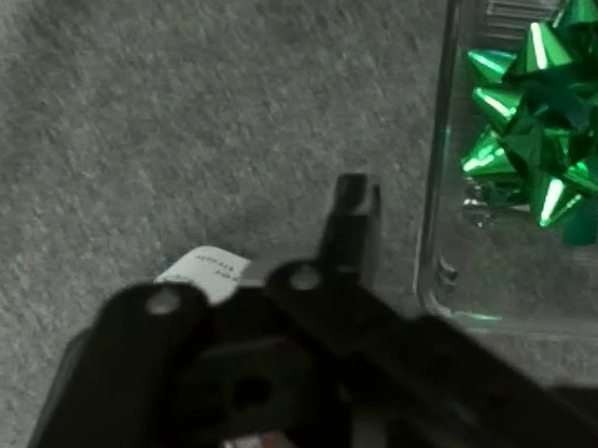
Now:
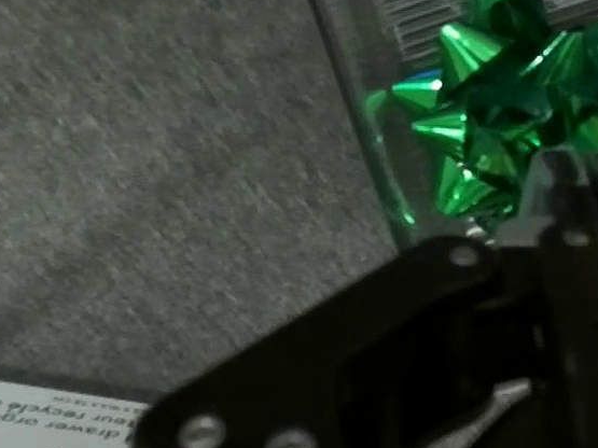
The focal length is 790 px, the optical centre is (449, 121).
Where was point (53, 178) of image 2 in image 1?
[326, 100]
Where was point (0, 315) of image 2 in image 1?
[254, 204]
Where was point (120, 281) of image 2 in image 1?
hidden
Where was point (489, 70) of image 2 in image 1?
moved
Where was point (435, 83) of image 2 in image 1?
moved
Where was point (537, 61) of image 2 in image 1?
moved
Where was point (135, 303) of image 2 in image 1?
hidden
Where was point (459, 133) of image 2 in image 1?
moved
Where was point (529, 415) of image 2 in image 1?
on the gripper
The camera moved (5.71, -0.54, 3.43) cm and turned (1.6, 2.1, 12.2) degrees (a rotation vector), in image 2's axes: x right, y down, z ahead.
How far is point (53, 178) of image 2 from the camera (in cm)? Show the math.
Same point in image 1: (326, 100)
Lens distortion: small
Corrected for the turn = (326, 100) rotated by (-1.6, -2.1, -12.2) degrees = (297, 152)
Disparity in x = 297 − 53 = 244 px
Pixels from centre = 297 − 449 = -152 px
Depth = (focal length × move right − pixels from centre × move ahead) ÷ disparity = (790 × 5.71 − (-152) × 3.43) ÷ 244 = (4510.9 − (-521.36)) ÷ 244 = 5032.26 ÷ 244 = 20.6 cm
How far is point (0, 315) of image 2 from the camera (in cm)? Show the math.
Same point in image 1: (254, 204)
Lens distortion: small
Corrected for the turn = (254, 204) rotated by (-1.6, -2.1, -12.2) degrees = (247, 270)
Disparity in x = 247 − 0 = 247 px
Pixels from centre = 247 − 449 = -202 px
Depth = (focal length × move right − pixels from centre × move ahead) ÷ disparity = (790 × 5.71 − (-202) × 3.43) ÷ 247 = (4510.9 − (-692.86)) ÷ 247 = 5203.76 ÷ 247 = 21.1 cm
